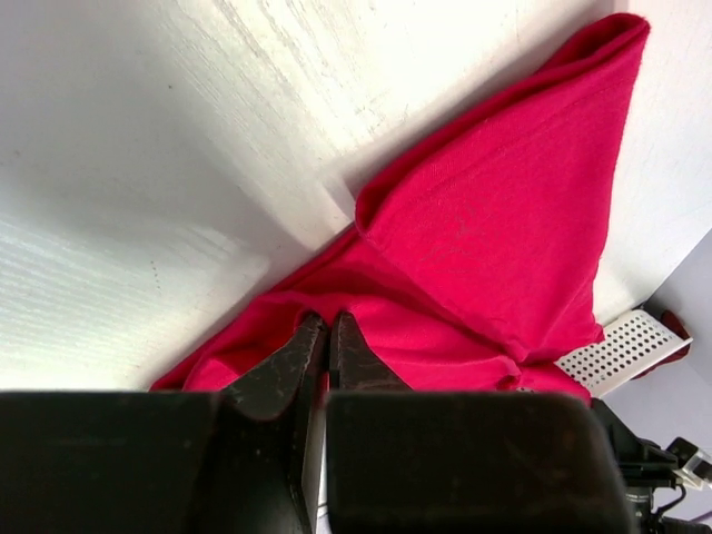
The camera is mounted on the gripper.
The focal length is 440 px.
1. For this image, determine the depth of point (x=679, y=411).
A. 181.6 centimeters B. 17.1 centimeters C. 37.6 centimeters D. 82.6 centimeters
D.
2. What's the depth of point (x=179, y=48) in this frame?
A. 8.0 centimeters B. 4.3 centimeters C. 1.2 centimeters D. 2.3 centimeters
A.
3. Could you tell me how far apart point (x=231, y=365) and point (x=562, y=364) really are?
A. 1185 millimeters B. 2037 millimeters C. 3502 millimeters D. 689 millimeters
D.
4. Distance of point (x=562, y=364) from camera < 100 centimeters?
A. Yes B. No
A.
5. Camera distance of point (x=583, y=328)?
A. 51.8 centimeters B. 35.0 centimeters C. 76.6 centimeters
A.
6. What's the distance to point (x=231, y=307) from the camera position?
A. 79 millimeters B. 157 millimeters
B.
